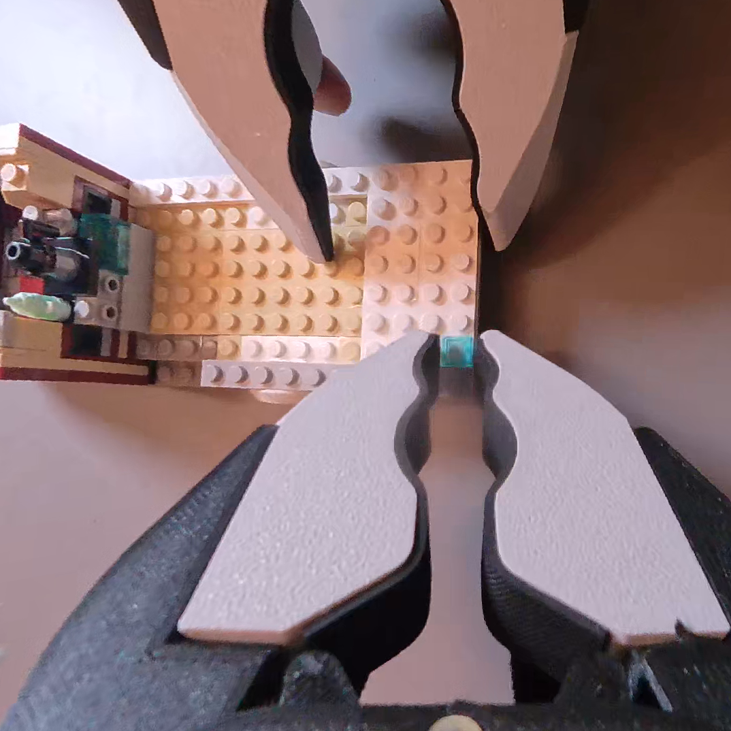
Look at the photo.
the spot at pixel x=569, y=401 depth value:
96mm
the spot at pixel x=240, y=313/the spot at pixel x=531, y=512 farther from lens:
The spot at pixel x=240, y=313
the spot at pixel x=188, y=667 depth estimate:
64mm
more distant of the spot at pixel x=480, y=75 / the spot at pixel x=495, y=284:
The spot at pixel x=495, y=284
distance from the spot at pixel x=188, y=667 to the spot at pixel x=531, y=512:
46mm
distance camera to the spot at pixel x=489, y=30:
107mm
